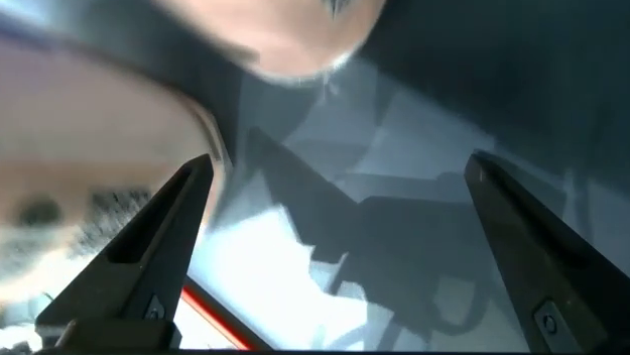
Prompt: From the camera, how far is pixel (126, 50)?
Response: I'd estimate 19.1 cm.

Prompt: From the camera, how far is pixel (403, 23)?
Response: I'd estimate 13.6 cm.

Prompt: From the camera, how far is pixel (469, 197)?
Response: I'd estimate 12.9 cm.

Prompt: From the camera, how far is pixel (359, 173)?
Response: I'd estimate 14.1 cm.

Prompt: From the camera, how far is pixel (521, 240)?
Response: I'd estimate 8.9 cm.

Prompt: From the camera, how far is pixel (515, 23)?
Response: I'd estimate 12.5 cm.

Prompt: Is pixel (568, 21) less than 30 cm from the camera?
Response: yes

